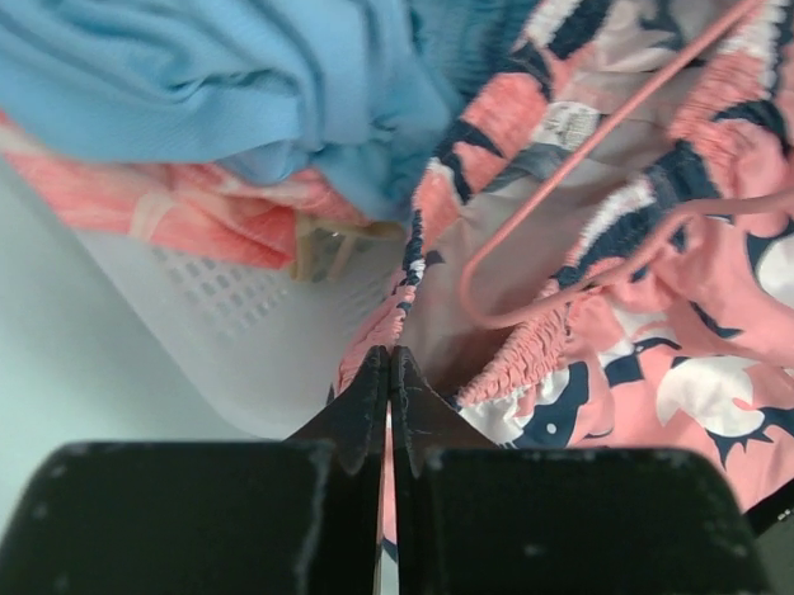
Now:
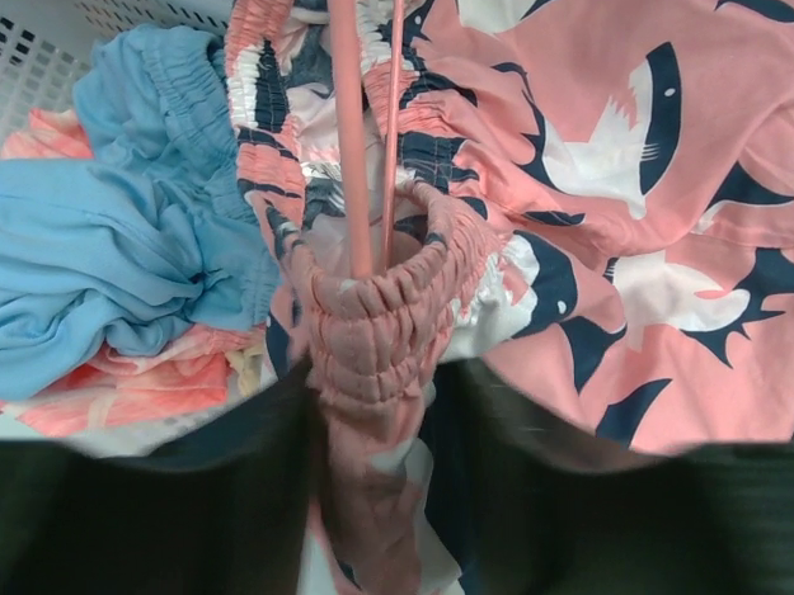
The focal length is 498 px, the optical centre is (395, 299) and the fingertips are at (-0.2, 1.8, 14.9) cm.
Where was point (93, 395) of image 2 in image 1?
[143, 186]
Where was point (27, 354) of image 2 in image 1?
[129, 104]
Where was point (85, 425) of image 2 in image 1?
[127, 229]
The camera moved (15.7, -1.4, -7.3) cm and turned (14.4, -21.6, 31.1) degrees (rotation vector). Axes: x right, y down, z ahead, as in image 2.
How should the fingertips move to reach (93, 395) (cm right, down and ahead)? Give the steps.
Same point in image 1: (143, 186)
Lens distortion: small
Corrected for the turn = (143, 186) rotated by (-14.4, 21.6, -31.1) degrees = (354, 397)
Shift in x = 354 - 93 = 261 px
Pixels from centre = 354 - 395 = -41 px
Depth = (focal length × move right - pixels from centre × move ahead) / shift = (498 × 15.7 - (-41) × (-7.3)) / 261 = (7818.6 - 299.3) / 261 = 7519.3 / 261 = 28.8 cm
Right of the camera ≈ -17.7 cm
Down from the camera ≈ 5.6 cm
From the fingertips = (right, down, depth) - fingertips = (-17.7, 5.6, 28.8) - (-0.2, 1.8, 14.9) = (-17.5, 3.8, 13.9) cm
Between the fingers? no
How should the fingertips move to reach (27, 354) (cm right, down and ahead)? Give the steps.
Same point in image 1: (129, 104)
Lens distortion: small
Corrected for the turn = (129, 104) rotated by (-14.4, 21.6, -31.1) degrees = (316, 341)
Shift in x = 316 - 27 = 289 px
Pixels from centre = 316 - 395 = -79 px
Depth = (focal length × move right - pixels from centre × move ahead) / shift = (498 × 15.7 - (-79) × (-7.3)) / 289 = (7818.6 - 576.7) / 289 = 7241.9 / 289 = 25.1 cm
Right of the camera ≈ -18.8 cm
Down from the camera ≈ 2.8 cm
From the fingertips = (right, down, depth) - fingertips = (-18.8, 2.8, 25.1) - (-0.2, 1.8, 14.9) = (-18.6, 1.0, 10.2) cm
Between the fingers? no
